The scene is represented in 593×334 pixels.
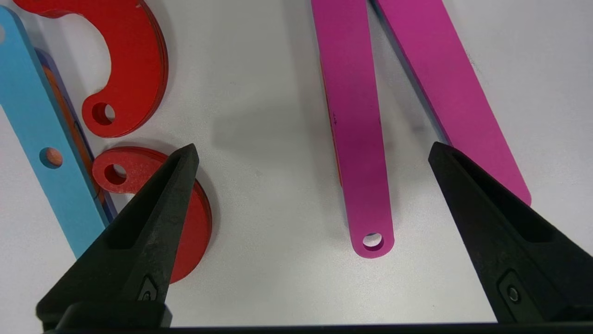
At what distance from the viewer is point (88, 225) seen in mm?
136

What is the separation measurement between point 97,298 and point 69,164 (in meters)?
0.09

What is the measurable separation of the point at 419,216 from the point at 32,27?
0.19 metres

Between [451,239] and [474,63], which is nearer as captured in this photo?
[474,63]

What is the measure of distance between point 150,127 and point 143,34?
39 mm

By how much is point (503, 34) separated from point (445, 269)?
114 millimetres

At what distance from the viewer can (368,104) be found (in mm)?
120

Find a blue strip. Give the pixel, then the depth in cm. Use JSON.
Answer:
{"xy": [36, 138], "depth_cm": 12.4}

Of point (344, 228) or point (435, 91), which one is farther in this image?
point (344, 228)

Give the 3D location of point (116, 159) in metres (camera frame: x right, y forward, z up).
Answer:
(-0.078, 0.130, 0.002)

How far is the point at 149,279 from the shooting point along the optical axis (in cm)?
7.8

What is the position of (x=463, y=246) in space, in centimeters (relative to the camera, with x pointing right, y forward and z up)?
(8.6, 15.1, -4.2)

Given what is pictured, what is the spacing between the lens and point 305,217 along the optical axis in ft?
0.48

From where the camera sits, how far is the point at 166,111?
0.13 metres

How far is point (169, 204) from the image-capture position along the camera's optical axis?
0.301 feet

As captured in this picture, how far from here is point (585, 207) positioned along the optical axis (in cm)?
14.4

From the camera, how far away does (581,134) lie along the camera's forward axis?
0.13 meters

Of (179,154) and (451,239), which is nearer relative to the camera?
(179,154)
